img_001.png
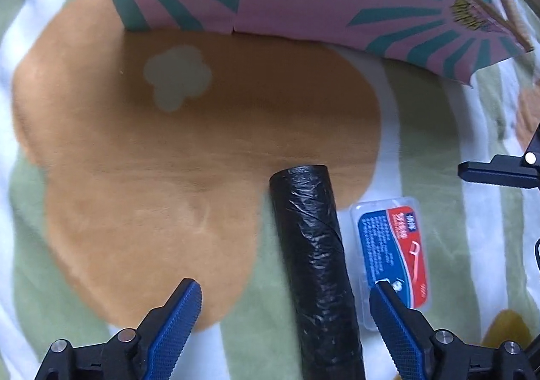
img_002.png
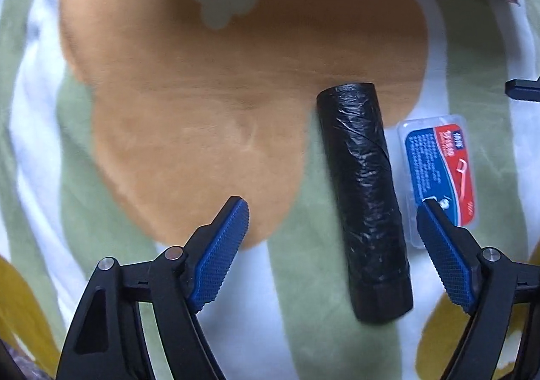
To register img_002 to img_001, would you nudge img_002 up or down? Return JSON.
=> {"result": "down"}
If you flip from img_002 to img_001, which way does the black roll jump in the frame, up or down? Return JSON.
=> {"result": "down"}
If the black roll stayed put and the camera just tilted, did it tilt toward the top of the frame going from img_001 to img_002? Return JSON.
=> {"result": "no"}
